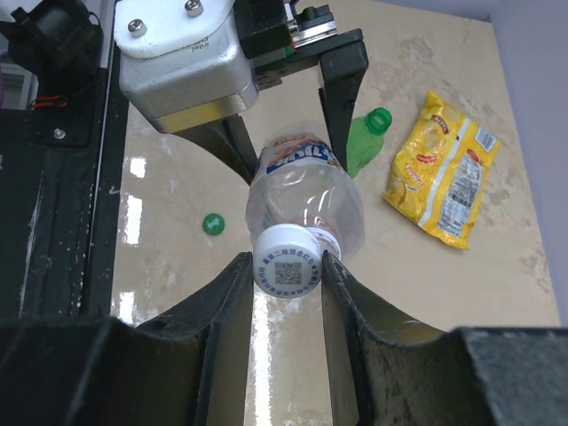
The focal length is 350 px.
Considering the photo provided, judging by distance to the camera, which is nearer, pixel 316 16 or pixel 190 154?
pixel 316 16

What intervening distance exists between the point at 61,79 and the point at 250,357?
1.446 feet

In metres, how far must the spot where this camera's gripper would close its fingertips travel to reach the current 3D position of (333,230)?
0.04

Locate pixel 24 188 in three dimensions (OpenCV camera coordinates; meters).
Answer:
(-0.343, -0.038, 0.443)

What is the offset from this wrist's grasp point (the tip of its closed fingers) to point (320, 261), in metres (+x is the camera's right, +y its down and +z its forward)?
(0.013, 0.000, -0.007)

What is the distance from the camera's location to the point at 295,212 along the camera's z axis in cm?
18.1

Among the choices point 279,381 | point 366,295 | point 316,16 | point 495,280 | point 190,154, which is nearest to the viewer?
point 366,295

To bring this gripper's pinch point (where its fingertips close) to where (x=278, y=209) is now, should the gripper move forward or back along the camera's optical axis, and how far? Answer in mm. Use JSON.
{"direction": "forward", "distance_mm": 35}

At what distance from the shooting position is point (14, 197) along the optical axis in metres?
0.44

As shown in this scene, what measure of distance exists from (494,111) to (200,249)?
2.010ft

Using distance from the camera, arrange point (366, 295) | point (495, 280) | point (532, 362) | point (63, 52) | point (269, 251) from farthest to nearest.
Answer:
point (495, 280)
point (63, 52)
point (269, 251)
point (366, 295)
point (532, 362)

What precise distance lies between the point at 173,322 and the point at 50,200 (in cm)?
47.3

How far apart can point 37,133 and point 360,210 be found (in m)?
0.47

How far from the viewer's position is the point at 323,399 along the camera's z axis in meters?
0.47

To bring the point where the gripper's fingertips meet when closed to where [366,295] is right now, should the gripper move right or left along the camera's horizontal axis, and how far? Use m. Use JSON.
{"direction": "right", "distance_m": 0.022}

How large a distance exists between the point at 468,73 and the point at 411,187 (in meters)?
0.32

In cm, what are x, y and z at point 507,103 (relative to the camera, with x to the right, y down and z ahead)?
(43.1, -23.0, 68.9)

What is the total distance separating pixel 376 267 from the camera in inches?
21.00

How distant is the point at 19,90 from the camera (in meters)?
0.48

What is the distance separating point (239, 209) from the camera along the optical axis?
0.51 m

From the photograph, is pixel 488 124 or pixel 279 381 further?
pixel 488 124

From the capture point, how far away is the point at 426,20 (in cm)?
69.9

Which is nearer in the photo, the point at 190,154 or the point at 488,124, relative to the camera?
the point at 190,154

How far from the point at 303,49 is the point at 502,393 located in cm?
15.9

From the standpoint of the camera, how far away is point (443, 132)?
1.909ft

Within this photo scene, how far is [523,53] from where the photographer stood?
67.4cm

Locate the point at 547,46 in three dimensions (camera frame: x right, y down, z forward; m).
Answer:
(0.466, -0.313, 0.628)
